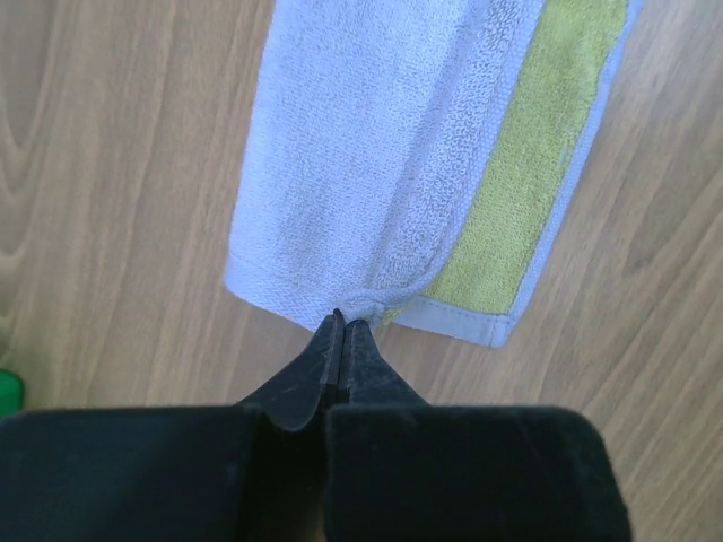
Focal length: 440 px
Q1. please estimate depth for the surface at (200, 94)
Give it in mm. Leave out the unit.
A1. 190

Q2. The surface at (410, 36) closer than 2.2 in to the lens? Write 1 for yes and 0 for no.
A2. 0

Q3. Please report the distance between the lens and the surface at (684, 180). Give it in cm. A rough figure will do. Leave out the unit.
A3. 17

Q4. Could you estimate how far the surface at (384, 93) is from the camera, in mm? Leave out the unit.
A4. 137

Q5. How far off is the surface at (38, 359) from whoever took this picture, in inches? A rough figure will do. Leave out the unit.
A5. 9

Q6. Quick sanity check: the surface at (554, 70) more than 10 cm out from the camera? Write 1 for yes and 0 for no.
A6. 1

